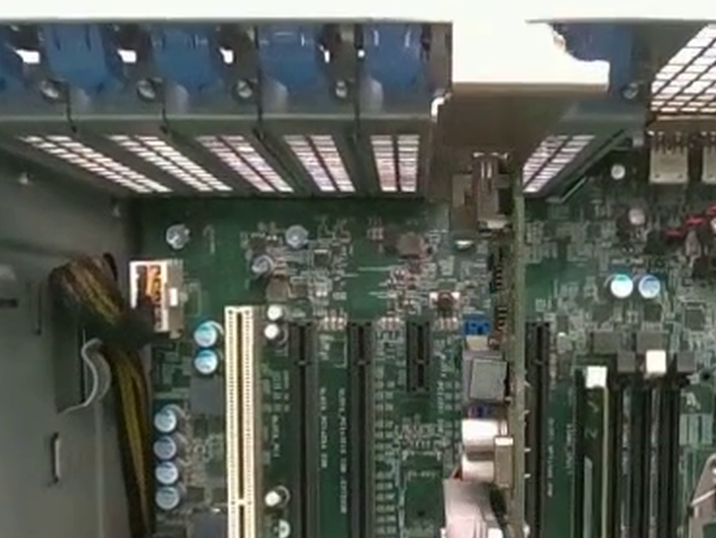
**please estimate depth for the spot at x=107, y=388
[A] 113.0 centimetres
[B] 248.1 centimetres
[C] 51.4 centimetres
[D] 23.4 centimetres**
D

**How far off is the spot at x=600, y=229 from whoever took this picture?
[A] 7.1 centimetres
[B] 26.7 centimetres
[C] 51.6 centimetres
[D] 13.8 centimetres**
B

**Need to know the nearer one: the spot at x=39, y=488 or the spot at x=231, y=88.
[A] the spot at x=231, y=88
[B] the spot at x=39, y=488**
A

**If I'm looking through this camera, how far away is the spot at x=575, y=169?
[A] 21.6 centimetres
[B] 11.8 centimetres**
A

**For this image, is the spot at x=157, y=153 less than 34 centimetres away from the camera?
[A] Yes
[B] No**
A

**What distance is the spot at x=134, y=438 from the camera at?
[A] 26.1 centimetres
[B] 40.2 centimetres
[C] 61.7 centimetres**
A

